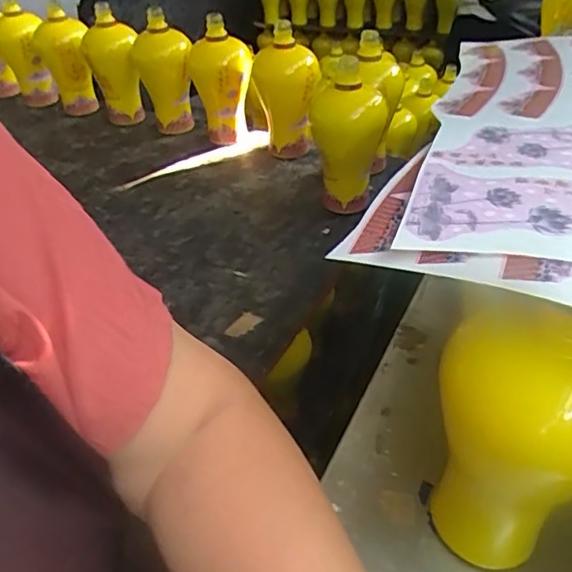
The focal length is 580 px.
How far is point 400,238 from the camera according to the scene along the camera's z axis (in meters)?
0.321

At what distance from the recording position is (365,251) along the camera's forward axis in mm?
333

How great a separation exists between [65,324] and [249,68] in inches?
29.69

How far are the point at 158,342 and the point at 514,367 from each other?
0.583ft

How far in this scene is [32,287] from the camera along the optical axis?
232mm

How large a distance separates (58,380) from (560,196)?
28.6 centimetres

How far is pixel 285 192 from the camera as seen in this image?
902 millimetres

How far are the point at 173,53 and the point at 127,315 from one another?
0.786 metres

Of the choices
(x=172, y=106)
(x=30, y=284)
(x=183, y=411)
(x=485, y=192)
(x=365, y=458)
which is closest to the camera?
(x=30, y=284)

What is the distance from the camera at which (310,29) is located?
1.937 meters

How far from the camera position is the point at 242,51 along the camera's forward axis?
0.899 metres

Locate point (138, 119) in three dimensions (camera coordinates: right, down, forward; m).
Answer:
(-0.277, -0.314, 1.093)

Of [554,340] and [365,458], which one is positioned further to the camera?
[365,458]

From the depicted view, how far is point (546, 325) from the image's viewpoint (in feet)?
0.912

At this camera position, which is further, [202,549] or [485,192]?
[485,192]

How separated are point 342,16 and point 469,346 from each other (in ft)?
6.484

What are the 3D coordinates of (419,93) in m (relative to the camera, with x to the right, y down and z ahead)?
(0.292, -0.423, 1.272)

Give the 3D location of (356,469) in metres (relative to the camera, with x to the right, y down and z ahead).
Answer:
(0.054, 0.140, 0.442)

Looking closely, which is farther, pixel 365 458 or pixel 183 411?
pixel 365 458

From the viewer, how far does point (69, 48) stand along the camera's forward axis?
102.8 centimetres

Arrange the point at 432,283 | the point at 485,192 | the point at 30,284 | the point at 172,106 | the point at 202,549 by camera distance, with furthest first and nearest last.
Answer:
the point at 172,106
the point at 432,283
the point at 485,192
the point at 202,549
the point at 30,284

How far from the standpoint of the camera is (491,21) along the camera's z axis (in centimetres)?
129.8

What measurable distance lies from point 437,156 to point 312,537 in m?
0.254
